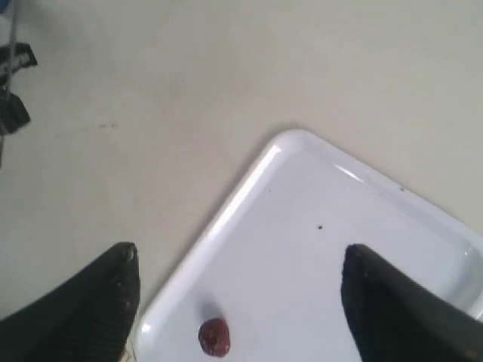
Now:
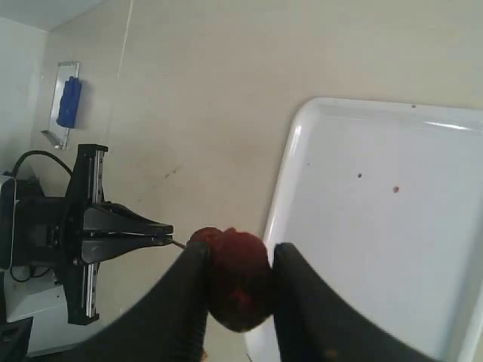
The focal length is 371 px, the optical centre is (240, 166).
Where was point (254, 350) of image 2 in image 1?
[145, 352]
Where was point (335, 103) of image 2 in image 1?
[322, 144]
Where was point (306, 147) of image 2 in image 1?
[275, 173]
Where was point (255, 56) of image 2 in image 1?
[252, 48]
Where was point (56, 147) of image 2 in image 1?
out of view
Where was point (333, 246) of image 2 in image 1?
[268, 285]
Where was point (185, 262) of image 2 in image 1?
on the gripper
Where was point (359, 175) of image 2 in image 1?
[320, 227]
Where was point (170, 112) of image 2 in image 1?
[131, 57]
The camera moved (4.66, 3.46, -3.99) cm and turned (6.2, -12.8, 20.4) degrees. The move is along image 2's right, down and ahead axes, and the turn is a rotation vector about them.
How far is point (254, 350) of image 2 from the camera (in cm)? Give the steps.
Same point in image 1: (145, 352)
Lens distortion: small
Without the rotation = (145, 352) rotated by (-6.2, 12.8, -20.4) degrees = (306, 410)
Shift in y = 410 − 350 = 60 px
Pixels from centre = 410 − 166 = 244 px
Depth = (focal length × move down − pixels from centre × move ahead) / shift = (371 × 3.46 − 244 × (-3.99)) / 60 = (1283.66 − (-973.56)) / 60 = 2257.22 / 60 = 37.6 cm
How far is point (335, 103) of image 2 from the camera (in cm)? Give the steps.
Same point in image 1: (322, 144)
Lens distortion: small
Without the rotation = (322, 144) rotated by (-6.2, 12.8, -20.4) degrees = (406, 139)
Shift in x = 406 − 335 = 71 px
Pixels from centre = 406 − 240 = 166 px
Depth = (focal length × move right − pixels from centre × move ahead) / shift = (371 × 4.66 − 166 × (-3.99)) / 71 = (1728.86 − (-662.34)) / 71 = 2391.2 / 71 = 33.7 cm
